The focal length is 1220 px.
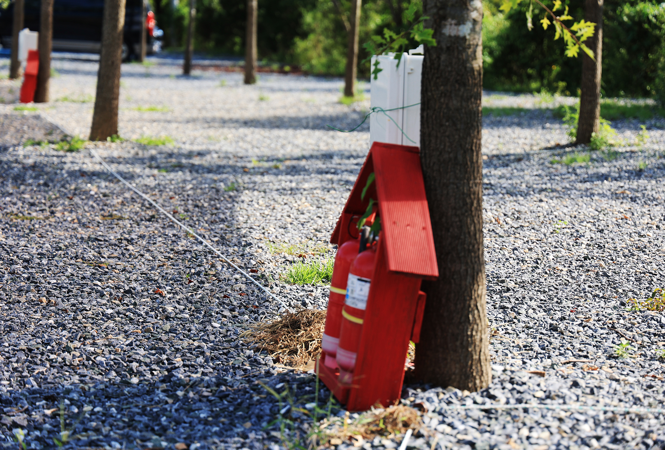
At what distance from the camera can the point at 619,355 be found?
5.54 meters

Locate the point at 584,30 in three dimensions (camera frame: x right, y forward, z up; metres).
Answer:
(1.09, 5.26, 0.84)

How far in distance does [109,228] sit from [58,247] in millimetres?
985

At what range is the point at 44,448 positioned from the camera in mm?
4191

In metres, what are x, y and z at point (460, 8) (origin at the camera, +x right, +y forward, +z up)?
(0.46, 4.39, 0.78)

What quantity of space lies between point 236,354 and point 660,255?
3743 millimetres

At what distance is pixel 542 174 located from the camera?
13.0 m

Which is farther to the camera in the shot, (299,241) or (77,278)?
(299,241)

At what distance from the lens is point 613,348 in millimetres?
5691

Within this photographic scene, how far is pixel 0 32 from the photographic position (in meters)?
36.2

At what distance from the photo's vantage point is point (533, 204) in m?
10.8

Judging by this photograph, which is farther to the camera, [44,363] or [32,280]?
[32,280]

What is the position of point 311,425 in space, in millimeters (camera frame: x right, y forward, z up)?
(-76, 4316, -713)

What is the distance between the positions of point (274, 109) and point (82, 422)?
1946 cm

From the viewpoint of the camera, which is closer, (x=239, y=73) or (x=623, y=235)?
(x=623, y=235)

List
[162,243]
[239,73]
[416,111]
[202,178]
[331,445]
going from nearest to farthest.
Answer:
[331,445] < [416,111] < [162,243] < [202,178] < [239,73]

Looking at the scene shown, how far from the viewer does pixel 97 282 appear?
7.16m

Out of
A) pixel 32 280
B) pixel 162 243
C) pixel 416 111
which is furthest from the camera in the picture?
pixel 162 243

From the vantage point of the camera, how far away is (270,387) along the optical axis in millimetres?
4930

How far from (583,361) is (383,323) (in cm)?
139

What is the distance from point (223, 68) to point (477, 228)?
37552 millimetres

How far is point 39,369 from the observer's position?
5250mm

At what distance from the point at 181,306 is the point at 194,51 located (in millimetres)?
52994
